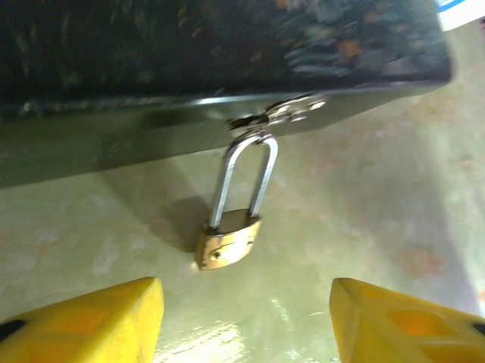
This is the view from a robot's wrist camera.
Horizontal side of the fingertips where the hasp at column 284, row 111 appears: right
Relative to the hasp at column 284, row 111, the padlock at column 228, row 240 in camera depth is farther.
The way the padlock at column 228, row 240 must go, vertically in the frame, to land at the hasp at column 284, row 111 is up.
